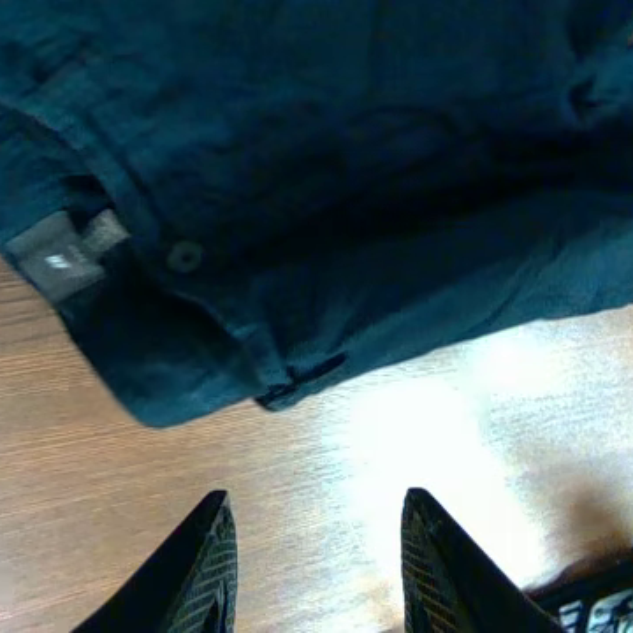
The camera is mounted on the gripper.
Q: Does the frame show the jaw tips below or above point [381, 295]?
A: below
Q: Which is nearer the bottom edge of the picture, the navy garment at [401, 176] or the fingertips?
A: the fingertips
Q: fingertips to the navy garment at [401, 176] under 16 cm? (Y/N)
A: N
